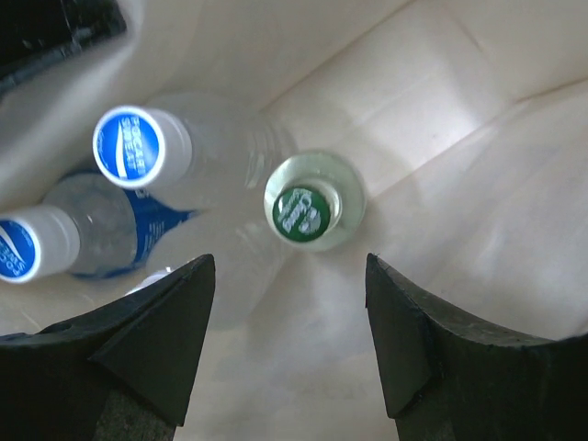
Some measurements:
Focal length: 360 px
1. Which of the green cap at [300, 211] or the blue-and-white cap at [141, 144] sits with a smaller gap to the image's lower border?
the green cap
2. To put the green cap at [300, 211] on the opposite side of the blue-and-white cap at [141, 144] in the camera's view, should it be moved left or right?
left
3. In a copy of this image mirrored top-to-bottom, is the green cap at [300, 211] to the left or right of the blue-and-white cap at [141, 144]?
right
